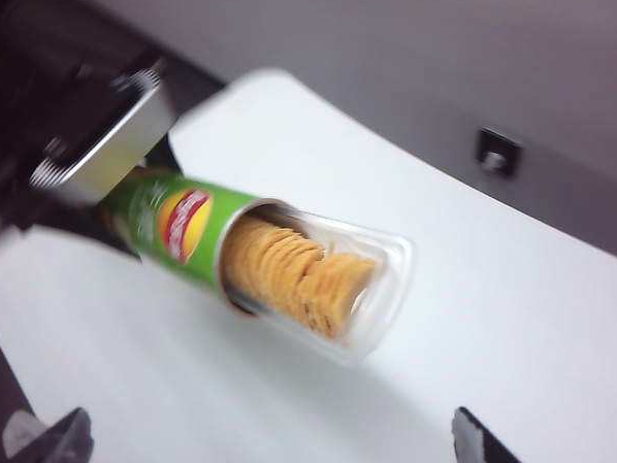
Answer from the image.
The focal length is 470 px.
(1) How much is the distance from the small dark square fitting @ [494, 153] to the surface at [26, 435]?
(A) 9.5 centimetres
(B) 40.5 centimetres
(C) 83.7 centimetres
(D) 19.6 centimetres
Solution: C
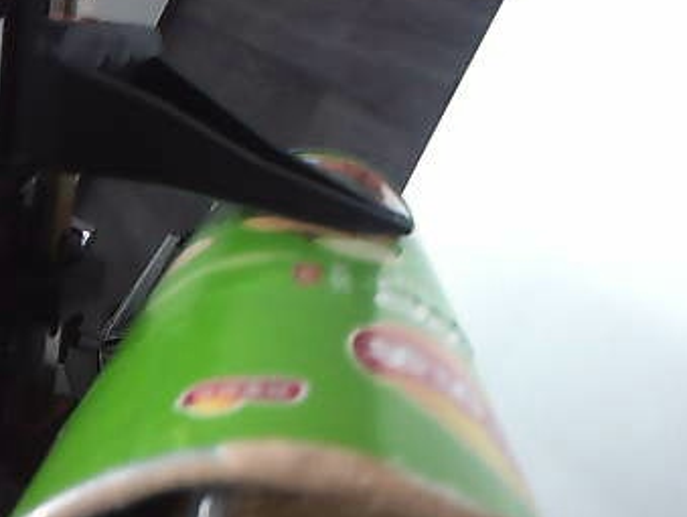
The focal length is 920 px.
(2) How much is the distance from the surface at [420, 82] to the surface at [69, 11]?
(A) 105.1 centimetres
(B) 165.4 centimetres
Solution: B
